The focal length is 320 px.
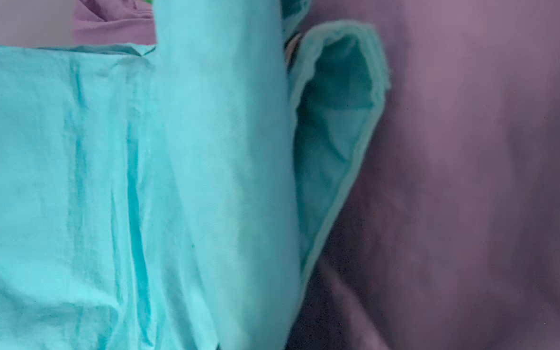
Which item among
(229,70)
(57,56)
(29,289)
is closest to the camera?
(229,70)

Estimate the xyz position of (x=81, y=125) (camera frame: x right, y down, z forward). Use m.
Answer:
(-0.111, -0.026, 0.167)

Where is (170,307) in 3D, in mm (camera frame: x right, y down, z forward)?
(-46, 52, 128)

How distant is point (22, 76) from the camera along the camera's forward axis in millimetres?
157

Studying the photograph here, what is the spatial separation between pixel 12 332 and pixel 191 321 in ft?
0.500

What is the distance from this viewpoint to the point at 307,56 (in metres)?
0.065

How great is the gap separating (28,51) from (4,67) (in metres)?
0.017

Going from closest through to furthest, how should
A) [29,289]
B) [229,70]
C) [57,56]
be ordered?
[229,70] → [57,56] → [29,289]

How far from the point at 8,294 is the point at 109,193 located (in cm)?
9.6

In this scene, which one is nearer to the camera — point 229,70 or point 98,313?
point 229,70

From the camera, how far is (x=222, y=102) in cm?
6.0

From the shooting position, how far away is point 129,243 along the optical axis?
0.587 feet

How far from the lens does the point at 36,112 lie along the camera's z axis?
0.161 metres

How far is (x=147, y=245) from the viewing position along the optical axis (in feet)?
0.515

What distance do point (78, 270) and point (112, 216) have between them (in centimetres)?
3.7

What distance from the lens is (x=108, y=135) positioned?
6.67 inches

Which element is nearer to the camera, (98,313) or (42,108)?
(42,108)

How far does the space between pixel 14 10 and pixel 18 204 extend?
0.296 metres

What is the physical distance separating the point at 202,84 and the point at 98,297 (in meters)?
0.186

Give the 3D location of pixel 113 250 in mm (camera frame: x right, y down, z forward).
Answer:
(-103, 43, 185)

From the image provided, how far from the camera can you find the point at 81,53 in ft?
0.528

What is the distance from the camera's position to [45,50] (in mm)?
163
